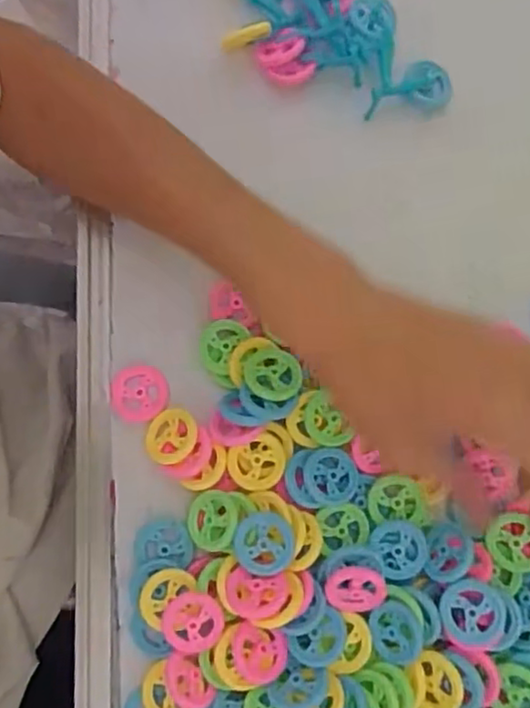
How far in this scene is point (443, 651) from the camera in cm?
32.1

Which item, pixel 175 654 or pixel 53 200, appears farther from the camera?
pixel 53 200

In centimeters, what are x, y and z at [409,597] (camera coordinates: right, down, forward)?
(7.2, 12.0, 32.6)

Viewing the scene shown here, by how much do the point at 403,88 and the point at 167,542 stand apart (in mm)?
284

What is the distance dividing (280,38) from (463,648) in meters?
0.343

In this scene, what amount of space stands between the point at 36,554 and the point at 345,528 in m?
0.197

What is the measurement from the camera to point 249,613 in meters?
0.311

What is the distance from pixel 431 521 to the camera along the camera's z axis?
342 mm

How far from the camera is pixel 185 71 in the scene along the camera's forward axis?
1.278ft

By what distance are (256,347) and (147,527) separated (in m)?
0.109

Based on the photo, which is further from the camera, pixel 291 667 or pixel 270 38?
pixel 270 38

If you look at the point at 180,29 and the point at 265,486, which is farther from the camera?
the point at 180,29

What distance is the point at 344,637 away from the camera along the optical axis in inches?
12.78

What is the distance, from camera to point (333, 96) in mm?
381

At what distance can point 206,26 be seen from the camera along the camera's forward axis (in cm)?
38.7

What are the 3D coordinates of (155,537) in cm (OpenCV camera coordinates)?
(-5.7, 9.5, 33.9)

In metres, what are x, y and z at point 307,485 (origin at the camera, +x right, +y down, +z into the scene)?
(0.022, 0.067, 0.335)

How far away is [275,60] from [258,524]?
258 mm

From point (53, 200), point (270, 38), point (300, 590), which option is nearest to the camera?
point (300, 590)

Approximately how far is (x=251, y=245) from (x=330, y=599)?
177 mm

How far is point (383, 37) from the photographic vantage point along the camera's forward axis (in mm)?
376

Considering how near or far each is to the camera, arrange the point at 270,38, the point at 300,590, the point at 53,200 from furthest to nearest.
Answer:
the point at 53,200
the point at 270,38
the point at 300,590

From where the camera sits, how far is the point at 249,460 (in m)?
0.336
